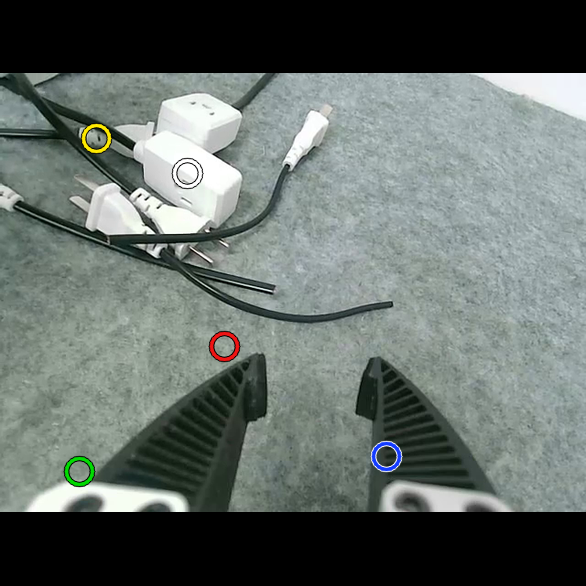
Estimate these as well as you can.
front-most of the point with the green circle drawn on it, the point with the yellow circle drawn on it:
the point with the green circle drawn on it
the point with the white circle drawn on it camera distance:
20 centimeters
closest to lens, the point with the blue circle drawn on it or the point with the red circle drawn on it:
the point with the blue circle drawn on it
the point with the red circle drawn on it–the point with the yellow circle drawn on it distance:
13 centimeters
